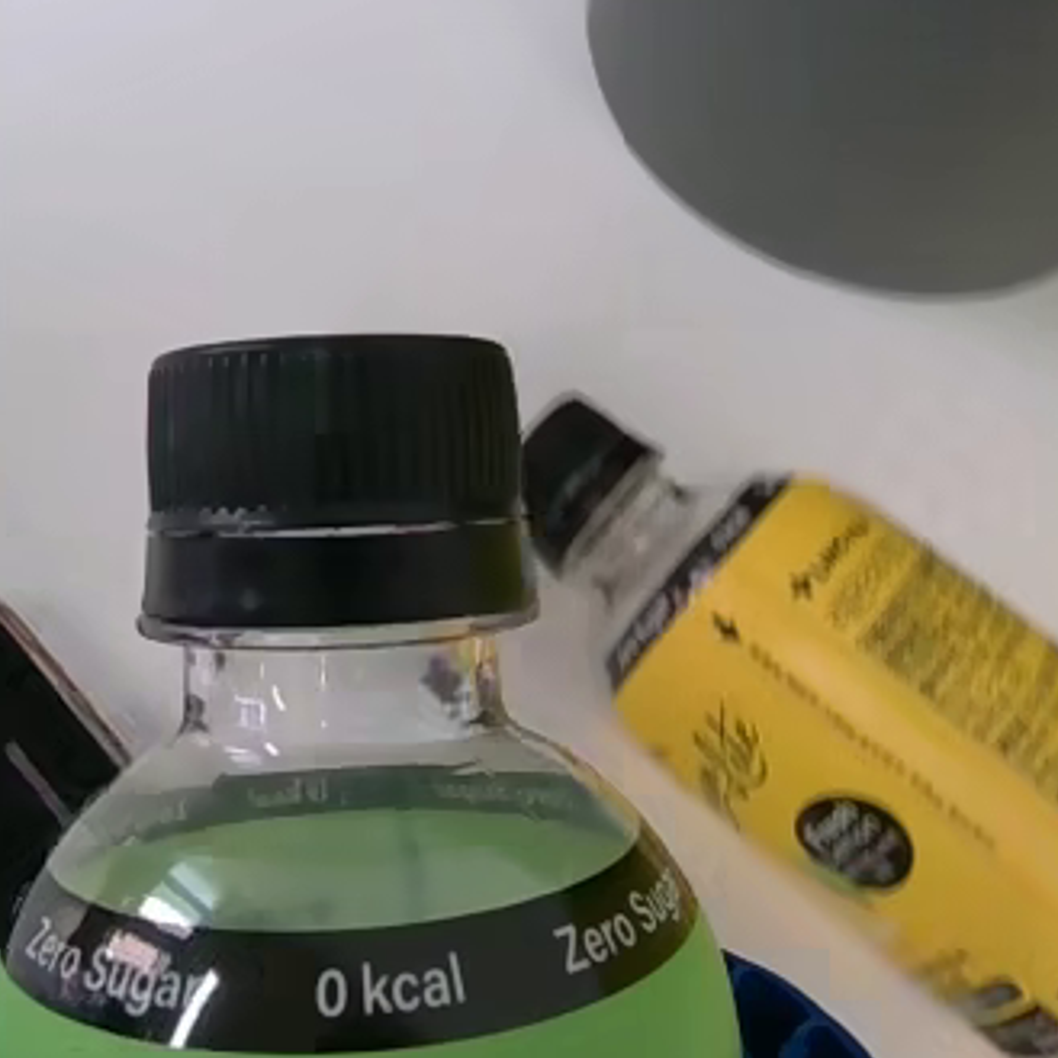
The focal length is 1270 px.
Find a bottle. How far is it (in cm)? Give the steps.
Location: (992, 811)
Edge pixels: (781, 858), (995, 601)
Size in the image = √((995 − 781)² + (858 − 601)²) = 334 px
Physical size ≈ 5.8 cm
Distance from the camera = focal length × physical size / size in the image = 1270 × 5.8 / 334 = 22.1 cm
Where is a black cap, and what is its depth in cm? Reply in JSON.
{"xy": [567, 461], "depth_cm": 24.0}
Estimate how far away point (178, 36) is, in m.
0.33
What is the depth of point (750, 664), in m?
0.21
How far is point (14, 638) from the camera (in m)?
0.23
